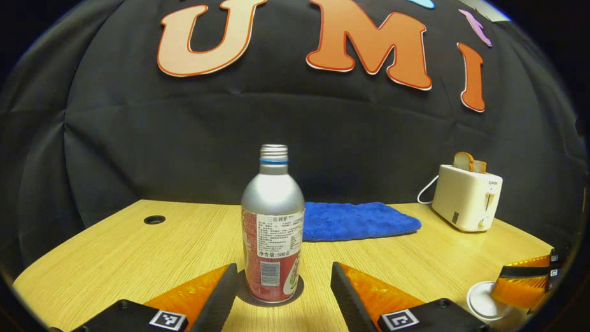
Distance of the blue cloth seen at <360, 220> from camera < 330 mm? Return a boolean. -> False
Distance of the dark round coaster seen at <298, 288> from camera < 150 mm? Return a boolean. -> False
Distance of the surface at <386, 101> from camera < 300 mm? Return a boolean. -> False
